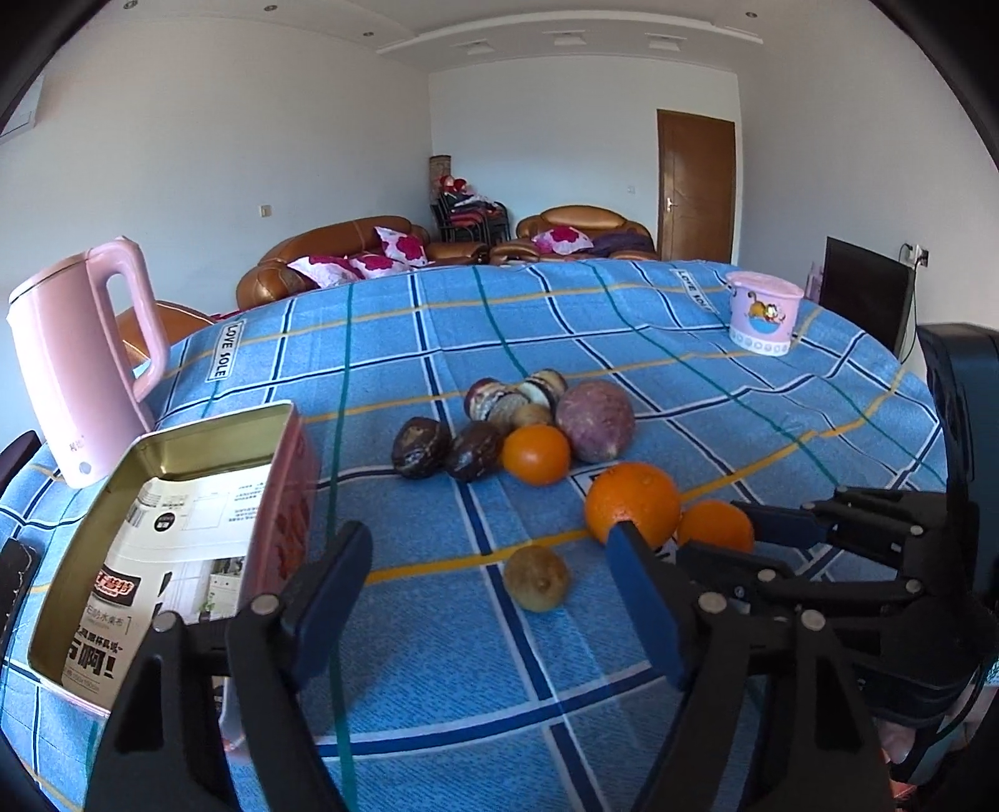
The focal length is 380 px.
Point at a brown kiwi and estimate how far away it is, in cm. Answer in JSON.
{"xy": [537, 578], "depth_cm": 14.0}
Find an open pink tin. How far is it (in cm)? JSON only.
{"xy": [188, 438], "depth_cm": 21.0}
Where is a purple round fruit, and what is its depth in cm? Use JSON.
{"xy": [595, 422], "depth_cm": 20.3}
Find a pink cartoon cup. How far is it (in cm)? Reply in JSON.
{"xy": [765, 313], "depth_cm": 33.8}
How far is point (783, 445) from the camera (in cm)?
21.5
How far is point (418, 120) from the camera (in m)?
3.290
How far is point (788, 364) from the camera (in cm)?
33.8
